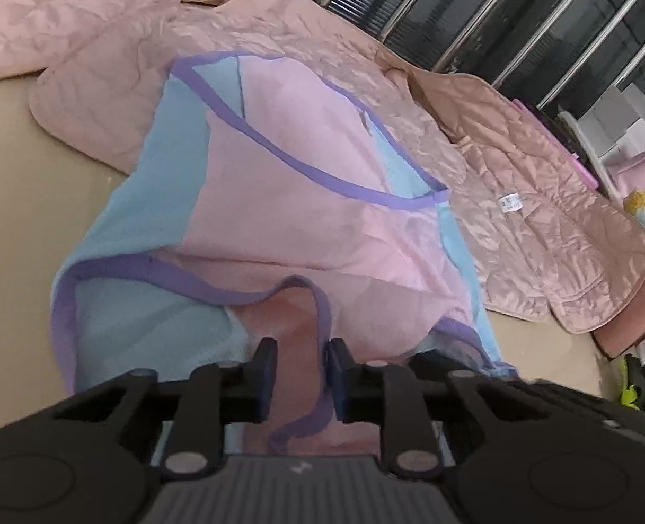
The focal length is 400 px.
Give me the depth of point (x=189, y=213). Answer: 19.2 cm.
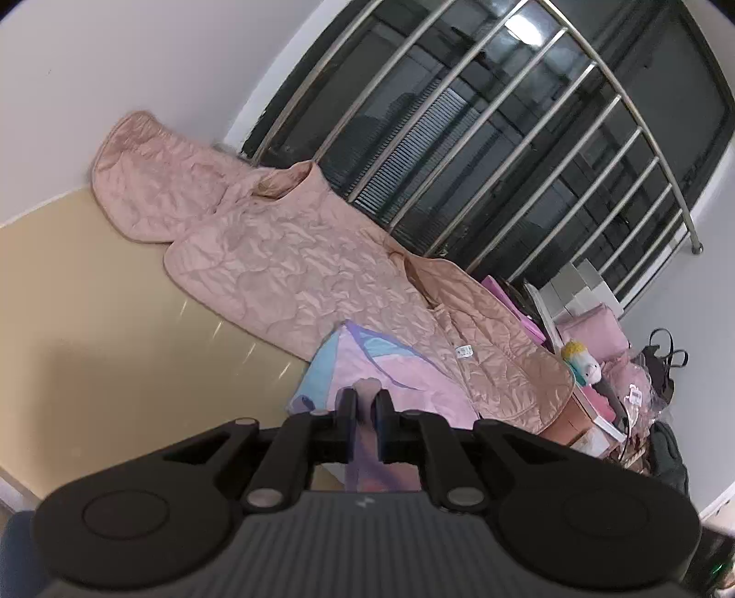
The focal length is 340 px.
Give me the depth of point (x=531, y=136). Answer: 74.8 cm.
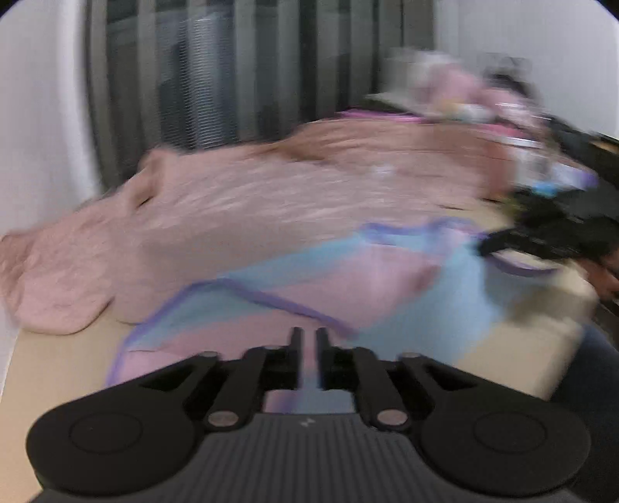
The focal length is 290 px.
Give me the depth of point (x=149, y=186). Answer: 56.3 cm.
